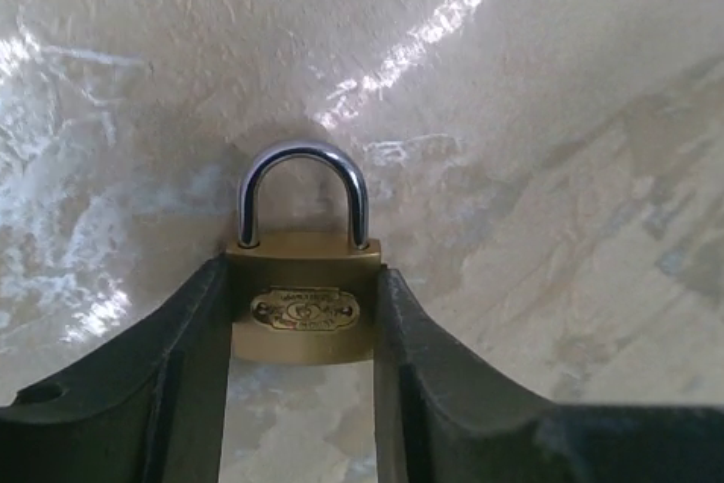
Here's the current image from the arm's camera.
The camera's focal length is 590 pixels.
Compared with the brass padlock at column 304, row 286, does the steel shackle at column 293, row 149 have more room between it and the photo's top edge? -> no
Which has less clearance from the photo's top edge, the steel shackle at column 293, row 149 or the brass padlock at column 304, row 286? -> the steel shackle
